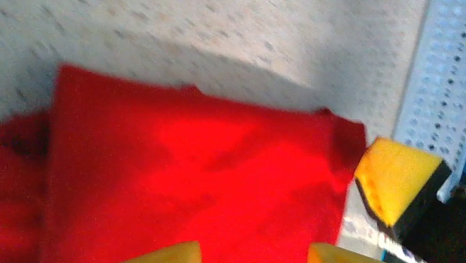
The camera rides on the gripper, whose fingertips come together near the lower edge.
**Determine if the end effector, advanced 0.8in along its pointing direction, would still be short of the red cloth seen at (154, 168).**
yep

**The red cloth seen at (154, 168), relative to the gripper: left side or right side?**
left

